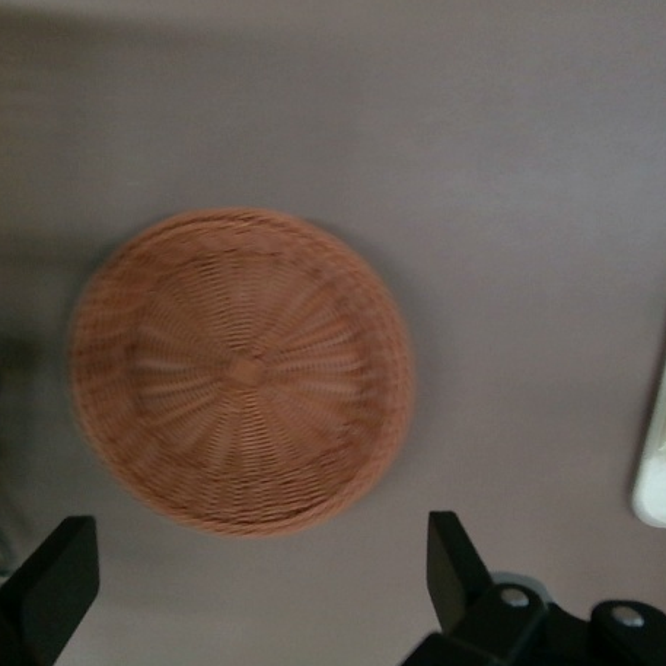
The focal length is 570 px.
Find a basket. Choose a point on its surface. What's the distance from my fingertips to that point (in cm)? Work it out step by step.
Where the fingertips would meet: at (298, 509), depth ≈ 16.3 cm
Basket: at (244, 378), depth ≈ 51.8 cm
Forward = object depth − fingertip depth = 51.8 − 16.3 = 35.5 cm
Right of the fingertips ≈ -7.6 cm
Down from the fingertips ≈ -0.7 cm
Straight-line distance = √(forward² + right² + down²) = √(35.5² + (-7.6)² + (-0.7)²) = 36.3 cm
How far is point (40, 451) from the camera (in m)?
0.56
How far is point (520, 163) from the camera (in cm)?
48.3
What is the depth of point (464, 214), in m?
0.49
